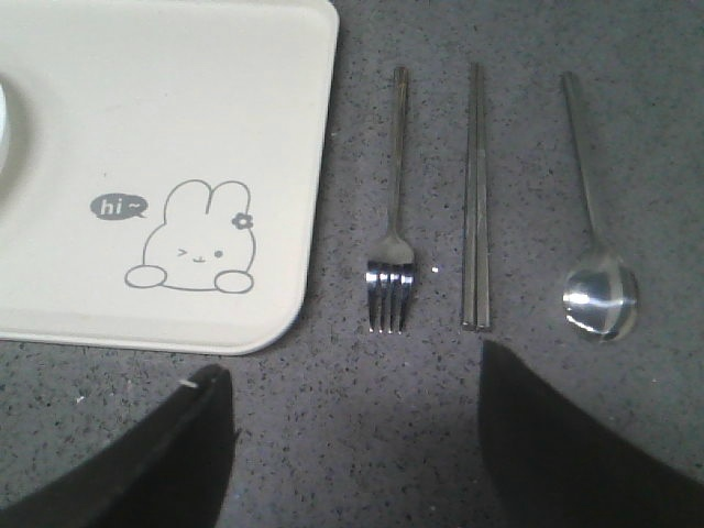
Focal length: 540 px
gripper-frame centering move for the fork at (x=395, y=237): right: 2.1 centimetres, down: 2.5 centimetres
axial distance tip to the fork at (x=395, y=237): 18.1 centimetres
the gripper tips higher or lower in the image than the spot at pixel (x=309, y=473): higher
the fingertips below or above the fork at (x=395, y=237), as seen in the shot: below
